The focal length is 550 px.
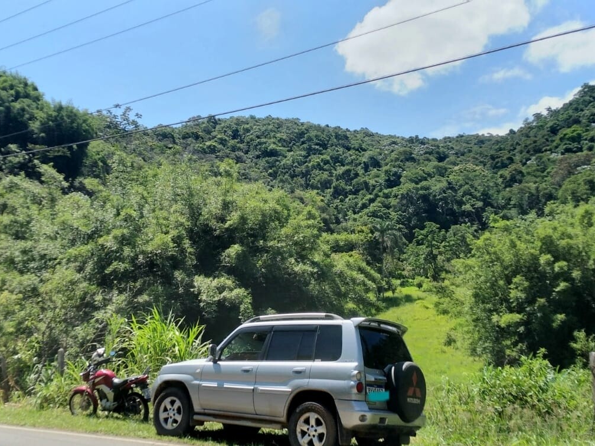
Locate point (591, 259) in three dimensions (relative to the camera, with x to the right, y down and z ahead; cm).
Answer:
(1337, 166, 2611)

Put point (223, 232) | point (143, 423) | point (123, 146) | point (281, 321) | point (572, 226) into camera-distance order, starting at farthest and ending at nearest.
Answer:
point (123, 146) → point (572, 226) → point (223, 232) → point (143, 423) → point (281, 321)

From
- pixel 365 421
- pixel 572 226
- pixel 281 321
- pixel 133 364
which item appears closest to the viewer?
pixel 365 421

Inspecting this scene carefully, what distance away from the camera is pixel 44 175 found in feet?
122

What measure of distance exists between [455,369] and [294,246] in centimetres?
2128

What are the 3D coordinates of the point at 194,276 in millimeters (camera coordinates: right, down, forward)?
(-3574, 1868, 18930)

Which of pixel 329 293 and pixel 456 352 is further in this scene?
pixel 456 352

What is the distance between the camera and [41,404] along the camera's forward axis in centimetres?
1218

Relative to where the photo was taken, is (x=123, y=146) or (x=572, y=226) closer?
(x=572, y=226)

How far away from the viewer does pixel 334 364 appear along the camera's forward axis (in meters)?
7.42

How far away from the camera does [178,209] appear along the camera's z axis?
20.2 meters

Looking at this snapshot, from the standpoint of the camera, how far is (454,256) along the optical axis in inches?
2655

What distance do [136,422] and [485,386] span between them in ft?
20.8

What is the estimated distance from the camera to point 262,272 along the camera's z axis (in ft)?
65.8

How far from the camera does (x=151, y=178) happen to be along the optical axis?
22.9m

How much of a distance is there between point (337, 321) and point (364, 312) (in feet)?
61.6

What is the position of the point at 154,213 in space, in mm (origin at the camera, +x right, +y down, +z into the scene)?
(-5238, -333, 19910)

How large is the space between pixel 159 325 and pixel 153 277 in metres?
6.65

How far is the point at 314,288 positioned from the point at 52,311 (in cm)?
939

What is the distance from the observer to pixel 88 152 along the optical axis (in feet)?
210

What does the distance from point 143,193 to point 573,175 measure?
73844 mm

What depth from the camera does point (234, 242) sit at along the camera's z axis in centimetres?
2032
